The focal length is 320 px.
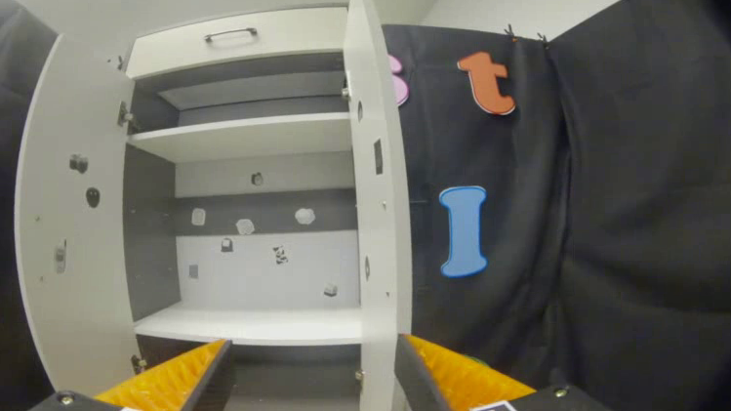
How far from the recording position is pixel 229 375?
0.127 meters

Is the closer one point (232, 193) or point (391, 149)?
point (391, 149)

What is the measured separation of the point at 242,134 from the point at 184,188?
0.352m

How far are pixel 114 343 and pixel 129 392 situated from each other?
0.531 m

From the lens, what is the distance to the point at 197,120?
2.723ft

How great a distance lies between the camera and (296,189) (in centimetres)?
85.3

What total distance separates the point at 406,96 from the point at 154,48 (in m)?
0.766

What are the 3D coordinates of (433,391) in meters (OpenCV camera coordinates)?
(0.030, 0.079, 0.098)

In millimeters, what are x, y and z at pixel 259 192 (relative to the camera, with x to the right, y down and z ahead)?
(-295, -41, 837)

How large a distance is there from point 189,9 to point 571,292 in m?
3.086

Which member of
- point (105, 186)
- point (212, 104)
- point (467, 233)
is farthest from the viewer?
point (467, 233)

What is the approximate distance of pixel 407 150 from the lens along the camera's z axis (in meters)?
0.961

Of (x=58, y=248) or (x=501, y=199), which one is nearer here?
(x=58, y=248)

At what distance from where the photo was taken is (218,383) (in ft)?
0.355

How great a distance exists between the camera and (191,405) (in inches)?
3.03

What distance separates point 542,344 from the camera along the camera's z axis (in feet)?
3.258

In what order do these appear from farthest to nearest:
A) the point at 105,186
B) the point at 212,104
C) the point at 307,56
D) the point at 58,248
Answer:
the point at 212,104
the point at 307,56
the point at 105,186
the point at 58,248

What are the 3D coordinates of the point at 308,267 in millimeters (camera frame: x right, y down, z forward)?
(-154, 197, 843)

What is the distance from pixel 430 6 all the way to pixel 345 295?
2856mm

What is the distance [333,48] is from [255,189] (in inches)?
19.03

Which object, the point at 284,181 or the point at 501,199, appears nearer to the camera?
the point at 284,181

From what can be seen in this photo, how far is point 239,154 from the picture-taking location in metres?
0.793

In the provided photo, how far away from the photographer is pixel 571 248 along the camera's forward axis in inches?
37.70
